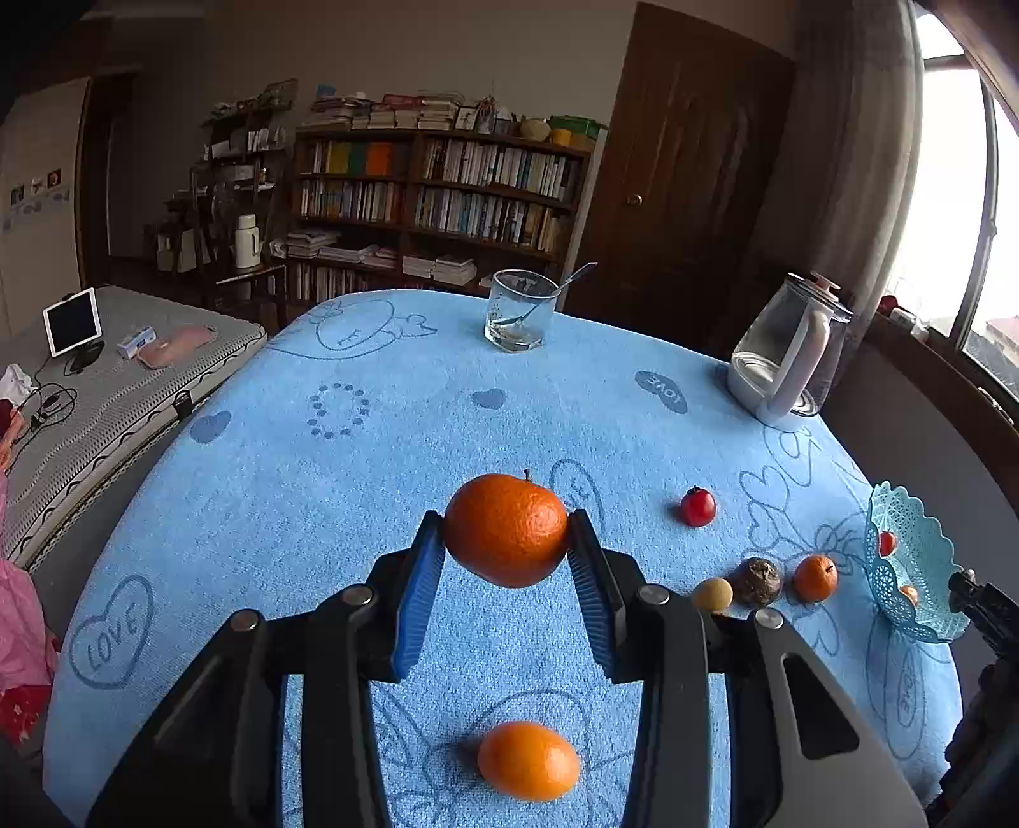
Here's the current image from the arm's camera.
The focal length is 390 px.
Judging sizes from this photo as if everything were the same distance away, would you overestimate or underestimate the size of the small orange at <504, 527> relative to the cherry tomato at <698, 507>? -> Overestimate
Relative to the cherry tomato at <698, 507>, is steering to the right a move away from or toward it? -> Toward
